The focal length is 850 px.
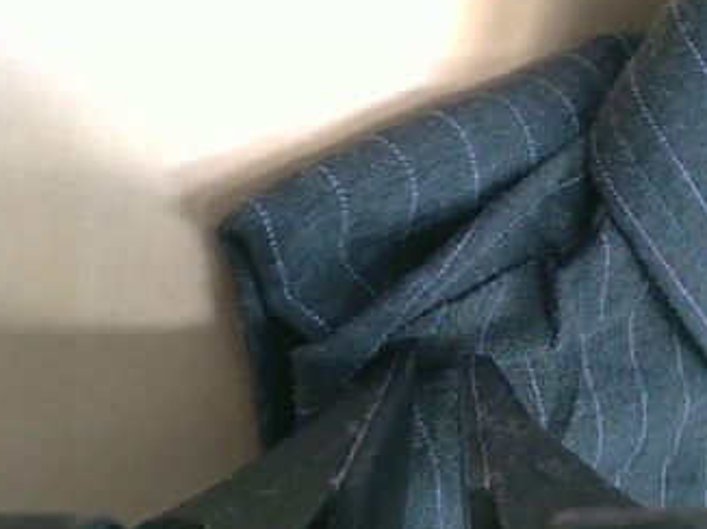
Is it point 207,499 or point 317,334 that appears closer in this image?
point 207,499

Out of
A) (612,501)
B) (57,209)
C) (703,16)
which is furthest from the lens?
(703,16)

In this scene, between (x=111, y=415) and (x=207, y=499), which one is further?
(x=111, y=415)

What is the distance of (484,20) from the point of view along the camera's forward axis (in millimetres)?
151

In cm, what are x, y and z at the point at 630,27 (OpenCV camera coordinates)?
(6.0, -5.2, 17.8)

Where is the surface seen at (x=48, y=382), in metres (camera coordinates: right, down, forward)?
(-0.040, 0.016, 0.118)

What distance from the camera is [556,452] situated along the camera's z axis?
0.094 metres

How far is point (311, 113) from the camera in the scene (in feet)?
0.437

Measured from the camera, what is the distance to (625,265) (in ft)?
0.505

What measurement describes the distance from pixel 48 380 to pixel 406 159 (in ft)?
0.199

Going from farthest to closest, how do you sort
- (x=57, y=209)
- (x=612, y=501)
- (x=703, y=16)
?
(x=703, y=16) → (x=57, y=209) → (x=612, y=501)

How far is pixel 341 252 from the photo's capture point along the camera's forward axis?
13.2 centimetres

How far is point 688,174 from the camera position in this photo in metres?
0.150

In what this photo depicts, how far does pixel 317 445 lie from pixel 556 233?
0.227 ft

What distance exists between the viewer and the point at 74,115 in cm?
11.1

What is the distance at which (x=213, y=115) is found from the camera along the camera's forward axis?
123 millimetres

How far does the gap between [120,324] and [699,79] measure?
105 millimetres

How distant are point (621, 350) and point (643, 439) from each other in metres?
0.024

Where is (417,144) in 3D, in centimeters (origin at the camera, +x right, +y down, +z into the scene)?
(1.0, -1.9, 13.7)

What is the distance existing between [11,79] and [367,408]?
0.194 feet

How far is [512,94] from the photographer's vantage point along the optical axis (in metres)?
0.149

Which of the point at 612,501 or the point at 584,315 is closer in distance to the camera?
the point at 612,501

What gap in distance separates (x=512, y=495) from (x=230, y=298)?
0.065 m
